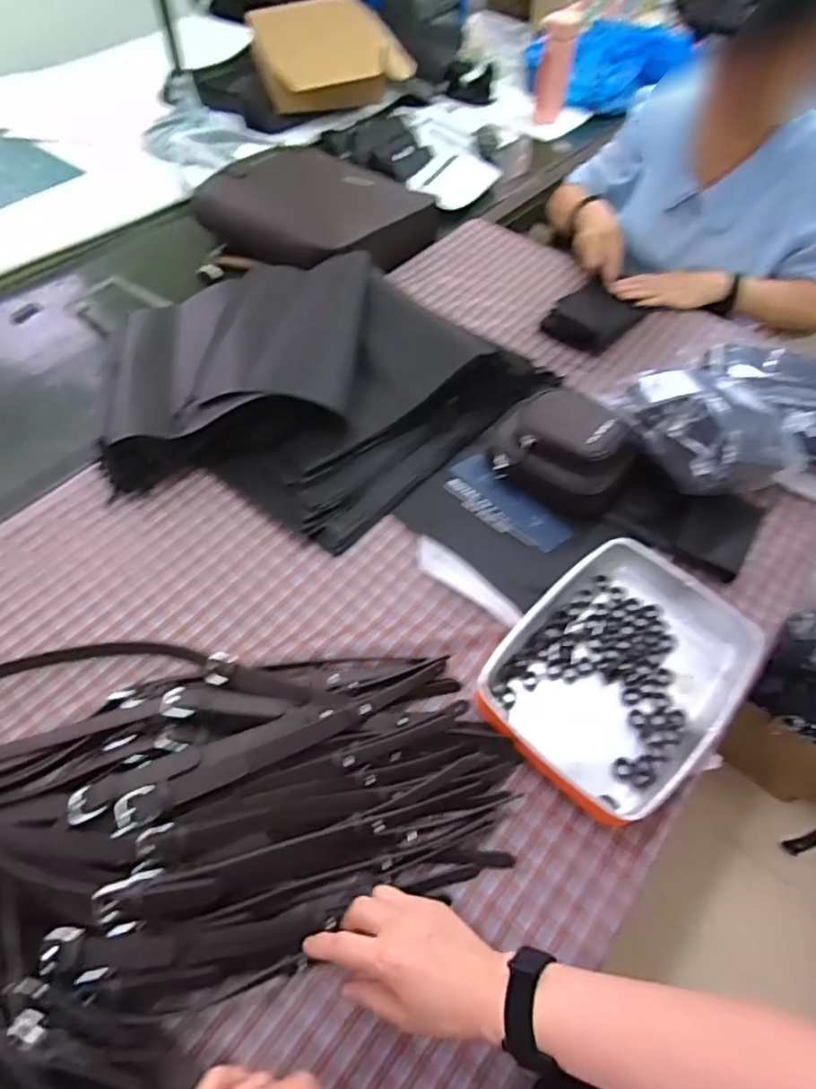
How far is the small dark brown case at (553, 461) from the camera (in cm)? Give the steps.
Opposite edges: (509, 414), (625, 487)
True size ~ 17.3 cm
Size in pixels = sqrt((625 - 509)**2 + (487 - 414)**2) = 137 px
Focal length ~ 600 px
Depth = focal length * true size / size in pixels = 600 * 17.3 / 137 = 75.8 cm
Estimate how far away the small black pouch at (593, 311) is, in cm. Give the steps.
Opposite edges: (539, 330), (648, 311)
True size ~ 18.2 cm
Size in pixels = sqrt((648 - 539)**2 + (330 - 311)**2) = 111 px
Depth = focal length * true size / size in pixels = 600 * 18.2 / 111 = 98.4 cm
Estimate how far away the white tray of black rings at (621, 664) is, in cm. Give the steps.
Opposite edges: (703, 584), (541, 774)
True size ~ 26.3 cm
Size in pixels = sqrt((703 - 541)**2 + (774 - 584)**2) = 250 px
Depth = focal length * true size / size in pixels = 600 * 26.3 / 250 = 63.1 cm
